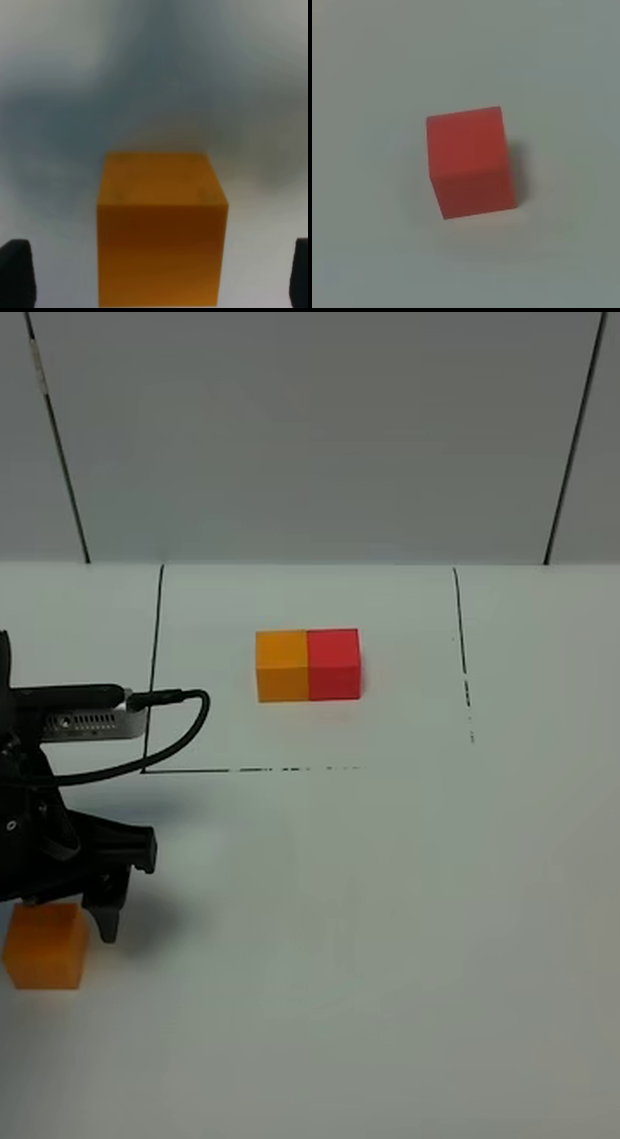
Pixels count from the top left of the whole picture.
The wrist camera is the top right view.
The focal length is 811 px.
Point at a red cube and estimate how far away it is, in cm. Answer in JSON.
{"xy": [471, 161], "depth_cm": 39.1}
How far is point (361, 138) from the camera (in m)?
0.463
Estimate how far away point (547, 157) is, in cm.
43.8
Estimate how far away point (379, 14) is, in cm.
52.7
